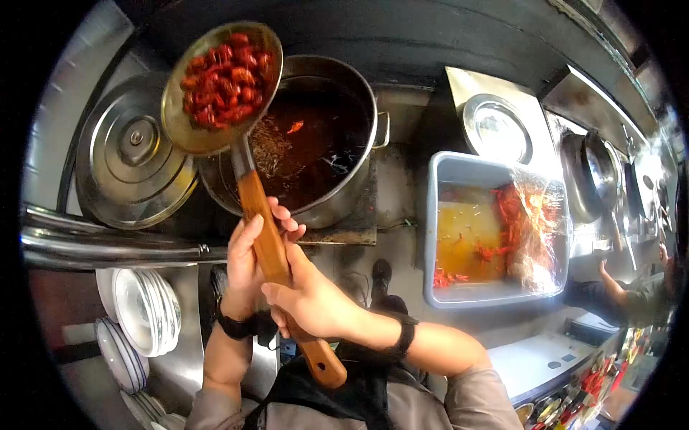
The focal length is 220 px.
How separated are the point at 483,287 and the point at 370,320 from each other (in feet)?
1.624

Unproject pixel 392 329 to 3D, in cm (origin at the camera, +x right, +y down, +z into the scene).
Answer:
(3.8, 12.5, 21.6)

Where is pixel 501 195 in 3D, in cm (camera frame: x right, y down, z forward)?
(47.0, -6.2, 60.7)

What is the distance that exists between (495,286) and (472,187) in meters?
0.334

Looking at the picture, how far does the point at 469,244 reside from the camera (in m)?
0.603

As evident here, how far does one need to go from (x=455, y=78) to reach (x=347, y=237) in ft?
2.668

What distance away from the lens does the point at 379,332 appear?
0.206 meters

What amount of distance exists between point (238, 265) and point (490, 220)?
0.715 metres

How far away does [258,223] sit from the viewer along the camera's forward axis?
24.4cm

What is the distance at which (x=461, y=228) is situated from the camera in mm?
618

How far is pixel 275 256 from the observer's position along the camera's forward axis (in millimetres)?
237

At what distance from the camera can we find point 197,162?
19.94 inches

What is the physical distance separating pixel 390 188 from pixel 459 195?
29.72 inches

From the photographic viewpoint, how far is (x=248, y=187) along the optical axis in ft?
0.898

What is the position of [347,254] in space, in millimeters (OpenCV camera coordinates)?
(-64, 251, 1375)

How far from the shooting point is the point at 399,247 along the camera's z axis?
144.1 cm

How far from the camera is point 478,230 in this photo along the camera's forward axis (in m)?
0.625
